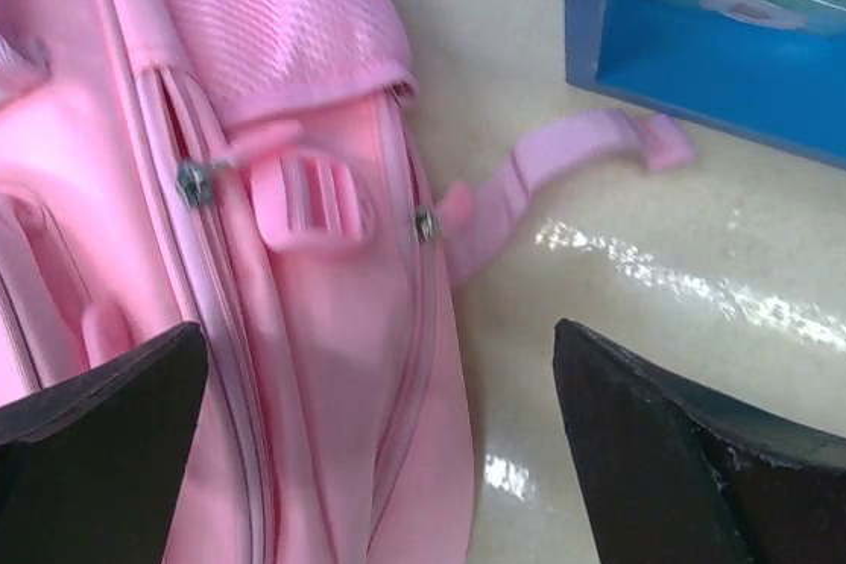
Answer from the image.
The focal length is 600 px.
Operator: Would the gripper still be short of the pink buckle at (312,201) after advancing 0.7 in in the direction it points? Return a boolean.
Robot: true
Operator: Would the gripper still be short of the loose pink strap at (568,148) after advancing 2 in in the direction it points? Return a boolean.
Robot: true
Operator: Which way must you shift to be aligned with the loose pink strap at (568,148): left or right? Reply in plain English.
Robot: With respect to the fingers, the loose pink strap at (568,148) is located on the right.
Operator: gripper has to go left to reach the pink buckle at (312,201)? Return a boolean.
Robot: true
